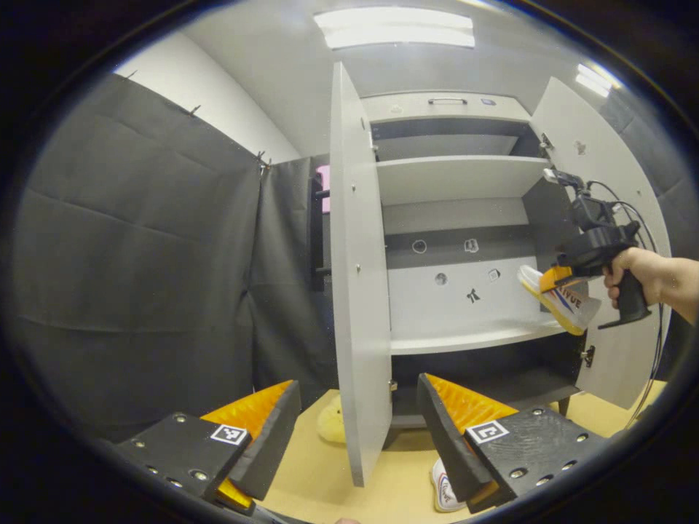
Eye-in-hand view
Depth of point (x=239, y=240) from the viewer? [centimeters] Around 101.6 cm.
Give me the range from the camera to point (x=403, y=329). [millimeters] It's about 635 mm away.
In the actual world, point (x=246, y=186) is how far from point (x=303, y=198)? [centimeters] Roughly 37.3 cm in a straight line.
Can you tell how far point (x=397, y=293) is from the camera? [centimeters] I'd estimate 66.5 cm.
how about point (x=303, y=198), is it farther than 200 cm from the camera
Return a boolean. False
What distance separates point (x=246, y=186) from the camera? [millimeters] Looks like 1135 mm.
